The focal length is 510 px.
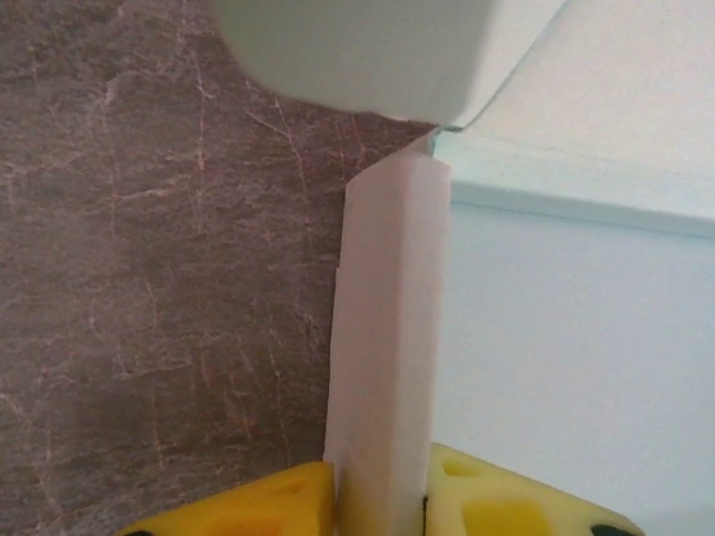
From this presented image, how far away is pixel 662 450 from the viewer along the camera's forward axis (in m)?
0.128

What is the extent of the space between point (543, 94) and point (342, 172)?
49 mm

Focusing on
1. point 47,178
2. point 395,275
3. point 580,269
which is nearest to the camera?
point 395,275

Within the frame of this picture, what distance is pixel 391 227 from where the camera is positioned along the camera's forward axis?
0.248 feet

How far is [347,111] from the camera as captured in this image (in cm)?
10.8

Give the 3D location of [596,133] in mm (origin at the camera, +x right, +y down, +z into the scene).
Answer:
(55, -31, 117)

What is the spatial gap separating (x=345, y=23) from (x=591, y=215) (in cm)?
6.9

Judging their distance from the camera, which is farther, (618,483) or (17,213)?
(618,483)

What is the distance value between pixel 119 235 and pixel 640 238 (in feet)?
0.386

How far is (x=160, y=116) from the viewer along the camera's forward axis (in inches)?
3.88

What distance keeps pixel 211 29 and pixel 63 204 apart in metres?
0.044

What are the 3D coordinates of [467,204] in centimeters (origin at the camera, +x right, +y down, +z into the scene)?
(2.4, -1.4, 11.1)

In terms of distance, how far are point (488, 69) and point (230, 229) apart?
0.065 metres

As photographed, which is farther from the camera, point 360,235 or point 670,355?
point 670,355

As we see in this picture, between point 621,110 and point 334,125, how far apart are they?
0.222 feet

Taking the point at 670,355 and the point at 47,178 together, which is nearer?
the point at 47,178

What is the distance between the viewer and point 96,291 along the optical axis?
97 millimetres

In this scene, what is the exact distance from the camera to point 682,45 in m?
0.121

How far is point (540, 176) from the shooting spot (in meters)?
0.107

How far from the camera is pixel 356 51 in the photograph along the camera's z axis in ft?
0.344

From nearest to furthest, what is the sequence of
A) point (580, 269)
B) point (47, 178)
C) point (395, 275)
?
point (395, 275)
point (47, 178)
point (580, 269)

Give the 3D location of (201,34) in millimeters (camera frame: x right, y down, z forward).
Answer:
(-30, -45, 100)

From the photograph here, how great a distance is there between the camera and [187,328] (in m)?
0.101
